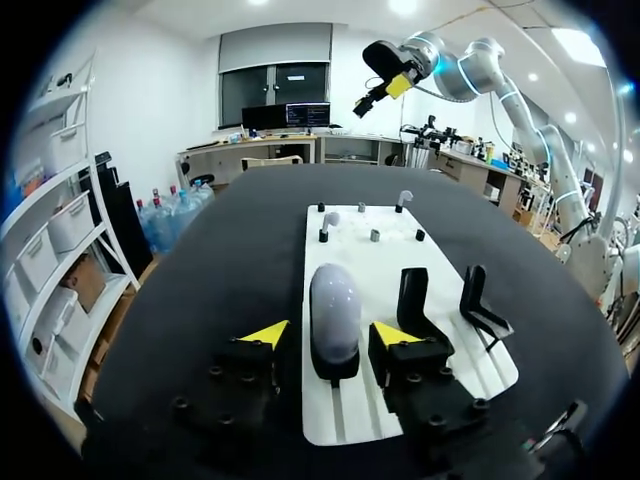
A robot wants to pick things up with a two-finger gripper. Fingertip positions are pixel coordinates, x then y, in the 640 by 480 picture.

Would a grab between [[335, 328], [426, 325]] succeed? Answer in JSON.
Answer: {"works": false, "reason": "slips"}

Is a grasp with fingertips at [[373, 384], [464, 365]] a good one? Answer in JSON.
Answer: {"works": false, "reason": "misses"}

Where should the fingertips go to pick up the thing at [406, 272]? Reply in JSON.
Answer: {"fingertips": [[381, 321], [438, 303]]}

